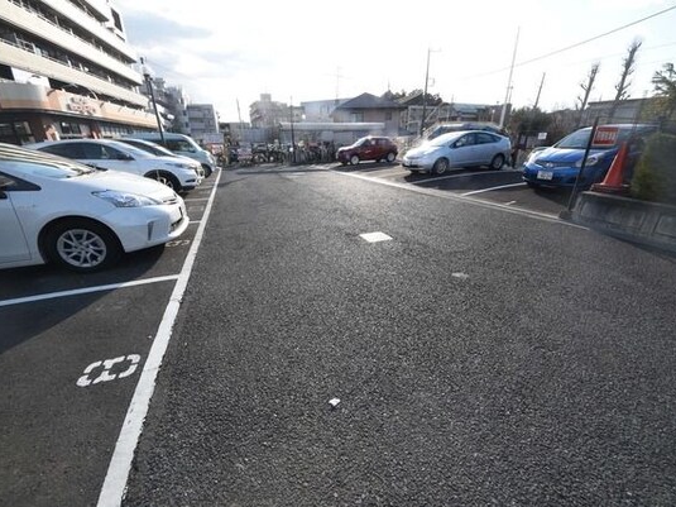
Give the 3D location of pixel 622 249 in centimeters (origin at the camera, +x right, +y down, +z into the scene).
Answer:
(404, -6, 464)

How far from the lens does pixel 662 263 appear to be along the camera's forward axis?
4.16 metres

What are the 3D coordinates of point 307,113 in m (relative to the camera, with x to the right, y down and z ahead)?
(-6.50, -29.99, 68.90)

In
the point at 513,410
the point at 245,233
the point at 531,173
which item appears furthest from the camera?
the point at 531,173

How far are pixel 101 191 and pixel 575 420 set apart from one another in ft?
16.1

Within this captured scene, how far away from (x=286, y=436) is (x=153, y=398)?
94cm

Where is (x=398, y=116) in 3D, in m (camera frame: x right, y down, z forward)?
(7.92, -17.87, 42.36)

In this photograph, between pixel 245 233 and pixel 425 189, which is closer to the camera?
pixel 245 233

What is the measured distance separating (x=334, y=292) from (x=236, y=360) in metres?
1.29

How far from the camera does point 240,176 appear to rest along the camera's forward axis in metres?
15.3

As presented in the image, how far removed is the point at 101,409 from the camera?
1.99m

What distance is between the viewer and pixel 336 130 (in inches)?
1341

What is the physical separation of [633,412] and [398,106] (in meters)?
44.1

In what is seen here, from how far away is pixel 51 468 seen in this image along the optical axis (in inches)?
64.2

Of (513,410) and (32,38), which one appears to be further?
(32,38)

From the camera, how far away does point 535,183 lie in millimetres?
8549

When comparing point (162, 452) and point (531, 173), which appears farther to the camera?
point (531, 173)

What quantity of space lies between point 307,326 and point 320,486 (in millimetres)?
1366

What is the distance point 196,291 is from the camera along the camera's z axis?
11.5 feet

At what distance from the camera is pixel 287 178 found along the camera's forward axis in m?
13.4

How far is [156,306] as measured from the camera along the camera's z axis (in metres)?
3.22

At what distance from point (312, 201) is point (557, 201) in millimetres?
5865

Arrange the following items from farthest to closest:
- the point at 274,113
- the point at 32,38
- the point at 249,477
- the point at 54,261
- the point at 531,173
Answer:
1. the point at 274,113
2. the point at 32,38
3. the point at 531,173
4. the point at 54,261
5. the point at 249,477
